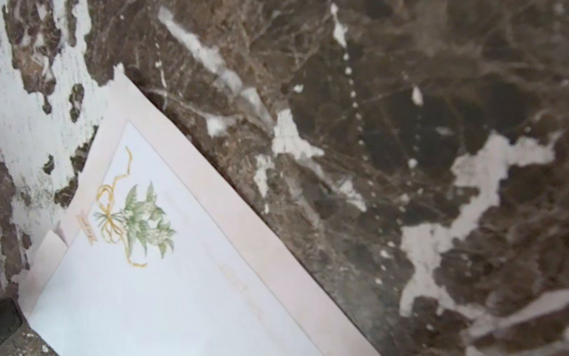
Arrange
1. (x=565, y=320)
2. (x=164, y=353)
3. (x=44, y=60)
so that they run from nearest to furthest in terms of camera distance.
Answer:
(x=565, y=320) < (x=164, y=353) < (x=44, y=60)

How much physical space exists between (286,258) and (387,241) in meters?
0.032

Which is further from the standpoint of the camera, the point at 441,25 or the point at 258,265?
the point at 258,265

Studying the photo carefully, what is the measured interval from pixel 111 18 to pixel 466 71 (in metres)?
0.125

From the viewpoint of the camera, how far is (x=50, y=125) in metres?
0.178

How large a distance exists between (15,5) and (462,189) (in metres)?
0.195

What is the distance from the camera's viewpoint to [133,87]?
151mm

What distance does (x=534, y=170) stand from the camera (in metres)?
0.090

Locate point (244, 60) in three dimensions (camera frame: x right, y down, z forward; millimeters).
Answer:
(-12, -32, 127)

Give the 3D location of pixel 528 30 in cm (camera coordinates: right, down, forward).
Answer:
(5.3, -2.9, 9.1)

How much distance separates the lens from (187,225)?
0.465 feet

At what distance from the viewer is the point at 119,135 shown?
156mm

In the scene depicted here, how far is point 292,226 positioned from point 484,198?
0.053 metres

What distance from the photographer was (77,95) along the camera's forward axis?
0.552 feet

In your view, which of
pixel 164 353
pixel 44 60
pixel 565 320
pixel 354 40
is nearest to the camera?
pixel 565 320

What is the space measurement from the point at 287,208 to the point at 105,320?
103 millimetres

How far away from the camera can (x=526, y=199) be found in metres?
0.091

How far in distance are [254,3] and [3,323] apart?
0.186 m

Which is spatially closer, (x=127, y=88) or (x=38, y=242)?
(x=127, y=88)

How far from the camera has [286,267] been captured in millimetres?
122

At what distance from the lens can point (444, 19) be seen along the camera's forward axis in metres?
0.099

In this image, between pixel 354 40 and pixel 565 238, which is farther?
pixel 354 40

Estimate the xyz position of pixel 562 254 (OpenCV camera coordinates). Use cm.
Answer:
(6.2, 1.6, 8.7)
